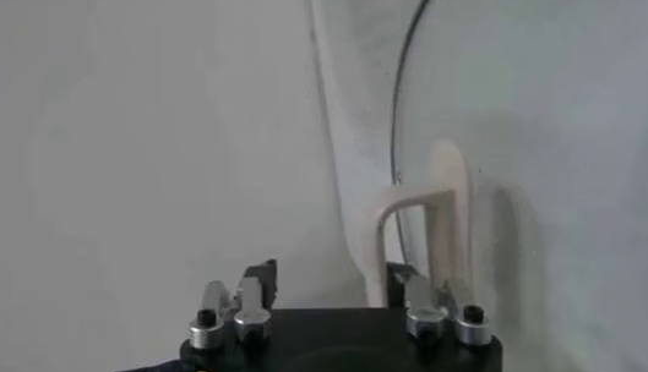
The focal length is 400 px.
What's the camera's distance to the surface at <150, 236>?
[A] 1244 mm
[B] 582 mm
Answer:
B
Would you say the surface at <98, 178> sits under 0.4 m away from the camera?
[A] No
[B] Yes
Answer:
A
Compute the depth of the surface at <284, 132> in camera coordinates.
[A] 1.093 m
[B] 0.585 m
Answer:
B
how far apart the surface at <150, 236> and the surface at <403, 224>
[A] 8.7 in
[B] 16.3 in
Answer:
B
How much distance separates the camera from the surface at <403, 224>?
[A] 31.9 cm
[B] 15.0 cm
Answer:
A
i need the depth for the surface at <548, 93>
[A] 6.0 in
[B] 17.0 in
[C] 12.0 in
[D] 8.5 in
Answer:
A
